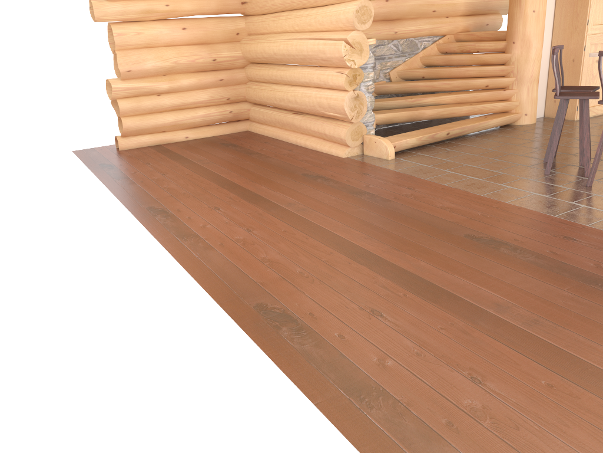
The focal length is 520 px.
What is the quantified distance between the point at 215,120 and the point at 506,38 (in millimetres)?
5037

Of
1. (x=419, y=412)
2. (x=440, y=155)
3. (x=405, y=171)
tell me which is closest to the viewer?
(x=419, y=412)

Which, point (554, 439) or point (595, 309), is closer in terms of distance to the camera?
point (554, 439)

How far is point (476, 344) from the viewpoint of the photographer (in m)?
2.88

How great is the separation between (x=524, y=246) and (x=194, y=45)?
6742mm

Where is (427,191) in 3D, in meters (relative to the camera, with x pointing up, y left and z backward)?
(0.36, -1.33, -5.51)

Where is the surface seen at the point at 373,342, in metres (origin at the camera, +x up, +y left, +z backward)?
(-0.66, -0.41, -2.97)

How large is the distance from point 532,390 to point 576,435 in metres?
0.30

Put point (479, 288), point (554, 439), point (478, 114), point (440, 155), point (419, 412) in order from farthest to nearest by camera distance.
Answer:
point (478, 114) > point (440, 155) > point (479, 288) > point (419, 412) > point (554, 439)

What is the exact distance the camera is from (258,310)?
339 cm

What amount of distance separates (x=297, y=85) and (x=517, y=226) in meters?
4.64

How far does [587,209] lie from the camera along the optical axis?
4.73 metres

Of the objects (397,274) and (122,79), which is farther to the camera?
(122,79)

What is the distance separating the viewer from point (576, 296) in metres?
3.30

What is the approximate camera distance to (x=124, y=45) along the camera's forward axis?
8.23 metres

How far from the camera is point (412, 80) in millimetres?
9046

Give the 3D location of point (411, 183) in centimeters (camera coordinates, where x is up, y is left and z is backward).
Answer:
(48, -124, -584)

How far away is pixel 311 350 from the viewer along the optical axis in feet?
9.61

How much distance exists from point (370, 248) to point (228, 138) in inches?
214

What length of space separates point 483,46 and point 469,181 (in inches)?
154

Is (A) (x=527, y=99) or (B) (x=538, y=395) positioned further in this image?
(A) (x=527, y=99)

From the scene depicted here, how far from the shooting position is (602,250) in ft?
12.8

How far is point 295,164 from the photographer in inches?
276
